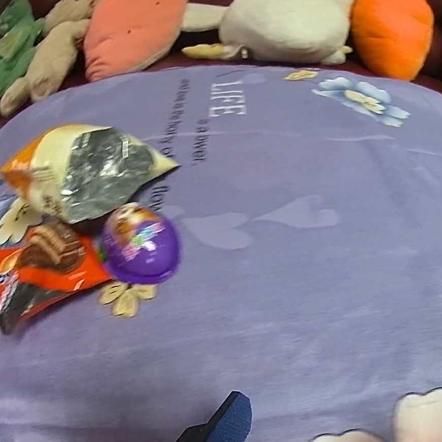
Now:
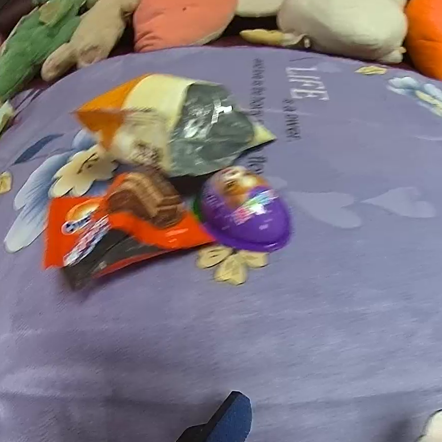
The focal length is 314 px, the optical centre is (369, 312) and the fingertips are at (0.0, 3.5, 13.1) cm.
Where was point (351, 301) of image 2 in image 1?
[230, 325]
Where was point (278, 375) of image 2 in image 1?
[159, 402]
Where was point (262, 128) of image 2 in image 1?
[163, 158]
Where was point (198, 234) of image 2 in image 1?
[97, 274]
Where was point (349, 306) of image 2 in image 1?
[227, 330]
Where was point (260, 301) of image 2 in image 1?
[146, 332]
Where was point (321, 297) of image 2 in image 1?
[202, 324]
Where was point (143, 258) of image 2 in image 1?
[57, 299]
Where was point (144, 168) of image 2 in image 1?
[51, 219]
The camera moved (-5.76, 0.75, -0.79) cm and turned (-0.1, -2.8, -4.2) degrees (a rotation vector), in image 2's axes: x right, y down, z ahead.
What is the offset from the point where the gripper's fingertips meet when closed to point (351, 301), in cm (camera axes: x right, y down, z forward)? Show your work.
In image 1: (230, 325)
Lens distortion: too large to triangulate
Depth ≈ 16.9 cm
Right of the camera = (x - centre x) × depth / focal length = (351 - 369) × 16.9 / 314 = -1.0 cm
Down from the camera = (y - centre y) × depth / focal length = (301 - 312) × 16.9 / 314 = -0.6 cm
From the fingertips = (right, down, depth) - fingertips = (-1.0, -0.6, 16.9) - (0.0, 3.5, 13.1) = (-1.0, -4.1, 3.8) cm
Would the fingertips close on that exact spot? no
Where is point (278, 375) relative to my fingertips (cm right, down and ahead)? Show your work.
In image 1: (159, 402)
Lens distortion: too large to triangulate
Depth ≈ 13.7 cm
Right of the camera ≈ -4.2 cm
Down from the camera ≈ 2.9 cm
From the fingertips = (right, down, depth) - fingertips = (-4.2, 2.9, 13.7) - (0.0, 3.5, 13.1) = (-4.2, -0.6, 0.6) cm
Would the fingertips close on that exact spot? maybe
